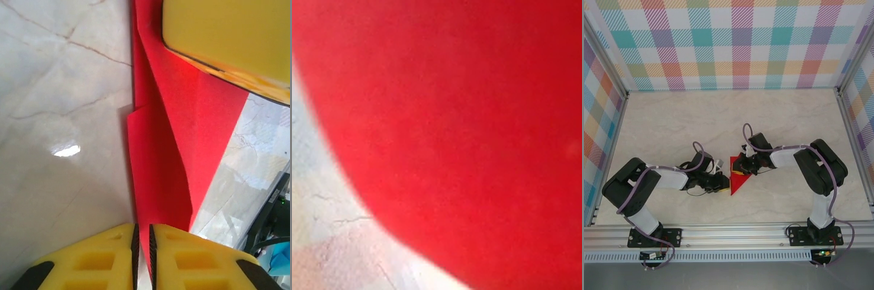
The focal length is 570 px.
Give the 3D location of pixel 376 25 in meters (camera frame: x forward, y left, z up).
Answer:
(0.100, 0.009, 0.019)

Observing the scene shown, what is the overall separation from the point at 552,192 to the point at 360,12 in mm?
50

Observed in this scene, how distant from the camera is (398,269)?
0.406 ft

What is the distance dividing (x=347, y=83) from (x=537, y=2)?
0.057m

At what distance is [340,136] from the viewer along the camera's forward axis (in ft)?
0.418

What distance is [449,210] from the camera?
0.097 m

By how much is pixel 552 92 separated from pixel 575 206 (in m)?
0.014

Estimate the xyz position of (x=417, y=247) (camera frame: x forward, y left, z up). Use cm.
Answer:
(11.2, 0.4, -2.0)

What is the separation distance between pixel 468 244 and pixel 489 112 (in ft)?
0.086

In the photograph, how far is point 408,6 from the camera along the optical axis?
0.090m

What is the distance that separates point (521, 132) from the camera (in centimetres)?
7.5

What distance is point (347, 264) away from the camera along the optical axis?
0.492 ft

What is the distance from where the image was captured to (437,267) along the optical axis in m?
0.108

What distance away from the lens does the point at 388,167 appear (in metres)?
0.112

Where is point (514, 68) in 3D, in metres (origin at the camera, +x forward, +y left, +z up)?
(0.073, -0.010, 0.009)

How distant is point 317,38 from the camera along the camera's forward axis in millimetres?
122

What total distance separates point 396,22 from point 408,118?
1.6cm

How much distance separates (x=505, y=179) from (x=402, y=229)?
0.041 m
